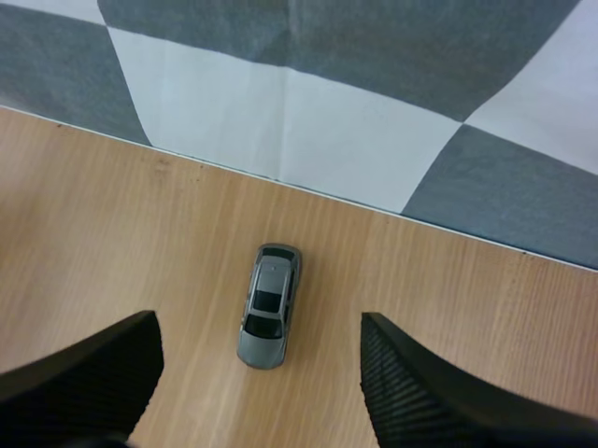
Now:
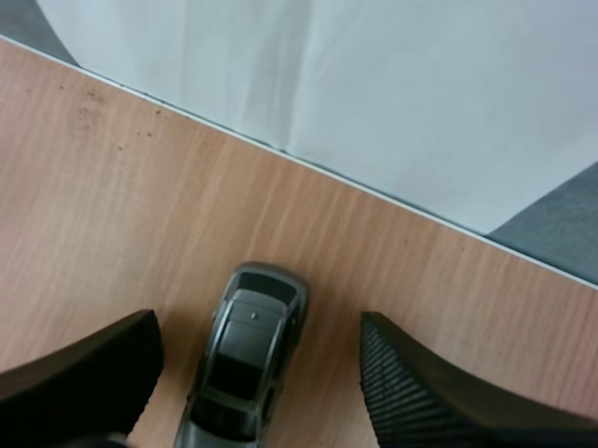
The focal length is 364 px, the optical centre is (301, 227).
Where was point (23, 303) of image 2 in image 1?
[136, 286]
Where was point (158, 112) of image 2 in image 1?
[201, 166]
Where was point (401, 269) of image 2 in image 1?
[353, 239]
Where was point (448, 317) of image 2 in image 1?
[385, 263]
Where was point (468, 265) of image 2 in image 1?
[392, 232]
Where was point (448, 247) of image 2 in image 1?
[379, 223]
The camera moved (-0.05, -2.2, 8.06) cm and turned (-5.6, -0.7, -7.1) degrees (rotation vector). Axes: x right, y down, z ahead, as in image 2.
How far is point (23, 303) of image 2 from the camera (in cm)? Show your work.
Same point in image 1: (136, 286)
Lens distortion: small
With the camera's turn undone = (136, 286) rotated by (5.6, 0.7, 7.1) degrees = (139, 230)
Shift in x = 139 - 23 = 116 px
Pixels from centre = 139 - 301 = -162 px
Depth = (focal length × move right - pixels from centre × move ahead) / shift = (364 × (-0.05) - (-162) × 8.06) / 116 = (-18.2 - (-1305.72)) / 116 = 1287.52 / 116 = 11.1 cm
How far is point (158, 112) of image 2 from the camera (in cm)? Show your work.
Same point in image 1: (201, 166)
Lens distortion: small
With the camera's turn undone = (201, 166) rotated by (5.6, 0.7, 7.1) degrees = (214, 117)
Shift in x = 214 - 158 = 56 px
Pixels from centre = 214 - 301 = -87 px
Depth = (focal length × move right - pixels from centre × move ahead) / shift = (364 × (-0.05) - (-87) × 8.06) / 56 = (-18.2 - (-701.22)) / 56 = 683.02 / 56 = 12.2 cm
